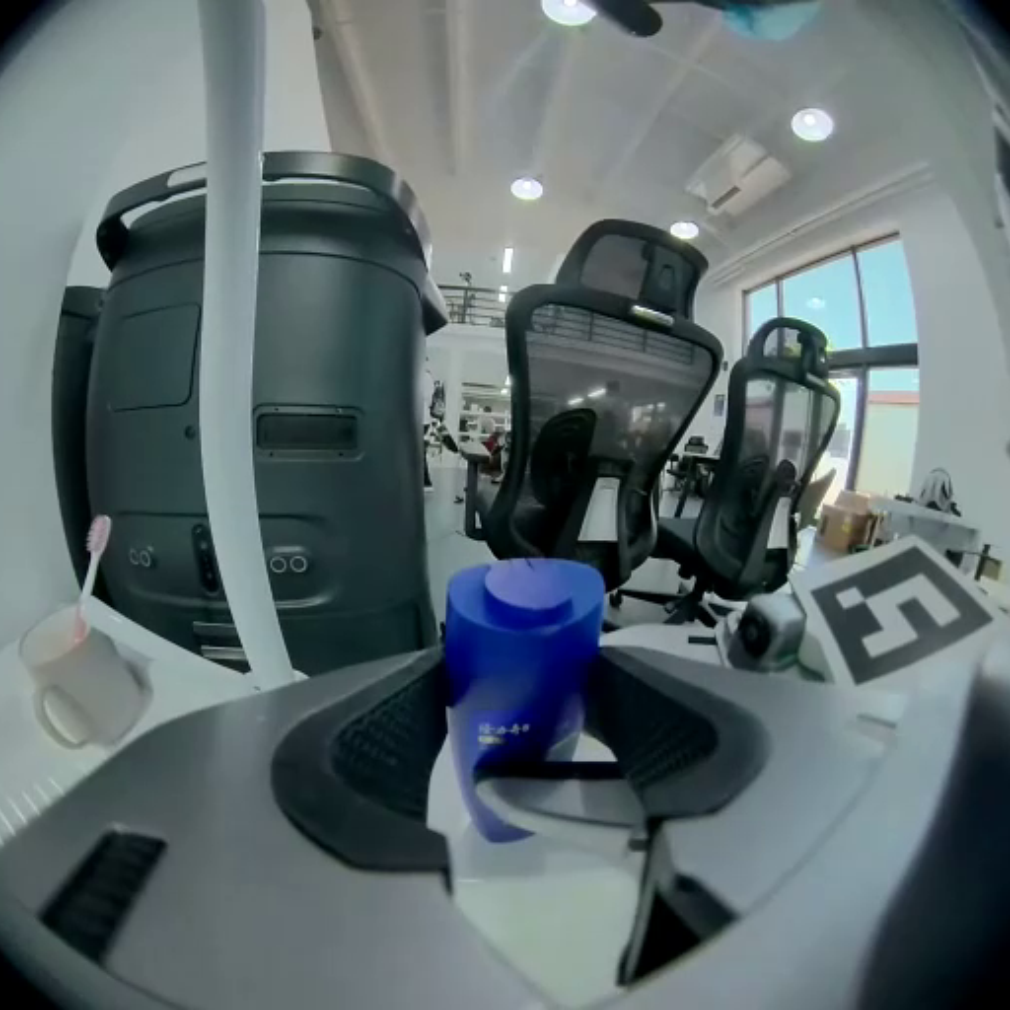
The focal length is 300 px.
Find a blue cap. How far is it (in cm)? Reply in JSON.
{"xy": [531, 586], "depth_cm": 7.8}
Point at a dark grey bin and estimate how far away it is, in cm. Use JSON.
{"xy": [342, 326], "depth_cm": 29.0}
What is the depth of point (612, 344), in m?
0.54
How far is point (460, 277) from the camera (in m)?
4.64
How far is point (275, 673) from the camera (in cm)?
8.7
